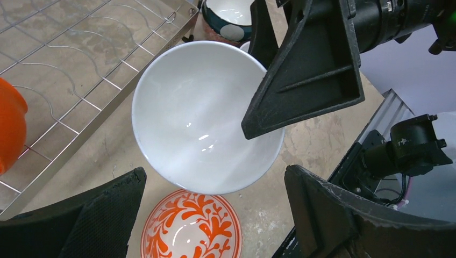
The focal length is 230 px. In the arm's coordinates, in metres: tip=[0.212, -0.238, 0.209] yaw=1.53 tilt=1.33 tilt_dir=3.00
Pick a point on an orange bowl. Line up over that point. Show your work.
Orange bowl: at (13, 105)
Going straight down, the gripper lands at: (198, 187)
Gap right in the image ≈ -0.161 m
Gap up in the image ≈ 0.067 m
Image right, in the arm's axes = (cos(yaw), sin(yaw)) = (cos(1.53), sin(1.53)) = (0.041, 0.999)
Image up, in the arm's axes = (-sin(yaw), cos(yaw)) = (-0.999, 0.041)
Move = gap right × image right + gap up × image up = -0.161 × (0.041, 0.999) + 0.067 × (-0.999, 0.041) = (-0.074, -0.158) m
New position = tip + move = (0.212, -0.238) + (-0.074, -0.158) = (0.138, -0.396) m
Distance to move = √((-0.074)² + (-0.158)²) = 0.174 m
Lined up before the move (within 0.02 m)? 0.174 ≥ 0.02, so no
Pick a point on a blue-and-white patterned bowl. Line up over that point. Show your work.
Blue-and-white patterned bowl: at (227, 15)
Going straight down, the gripper lands at: (198, 187)
Gap right in the image ≈ 0.042 m
Gap up in the image ≈ 0.302 m
Image right, in the arm's axes = (cos(yaw), sin(yaw)) = (cos(1.53), sin(1.53)) = (0.041, 0.999)
Image up, in the arm's axes = (-sin(yaw), cos(yaw)) = (-0.999, 0.041)
Move = gap right × image right + gap up × image up = 0.042 × (0.041, 0.999) + 0.302 × (-0.999, 0.041) = (-0.300, 0.054) m
New position = tip + move = (0.212, -0.238) + (-0.300, 0.054) = (-0.088, -0.184) m
Distance to move = √((-0.300)² + 0.054²) = 0.305 m
Lined up before the move (within 0.02 m)? 0.305 ≥ 0.02, so no
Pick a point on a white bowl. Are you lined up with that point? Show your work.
White bowl: at (198, 83)
Going straight down, the gripper lands at: (198, 187)
Gap right in the image ≈ -0.015 m
Gap up in the image ≈ 0.076 m
Image right, in the arm's axes = (cos(yaw), sin(yaw)) = (cos(1.53), sin(1.53)) = (0.041, 0.999)
Image up, in the arm's axes = (-sin(yaw), cos(yaw)) = (-0.999, 0.041)
Move = gap right × image right + gap up × image up = -0.015 × (0.041, 0.999) + 0.076 × (-0.999, 0.041) = (-0.077, -0.012) m
New position = tip + move = (0.212, -0.238) + (-0.077, -0.012) = (0.135, -0.250) m
Distance to move = √((-0.077)² + (-0.012)²) = 0.078 m
Lined up (within 0.02 m)? 0.078 ≥ 0.02, so no
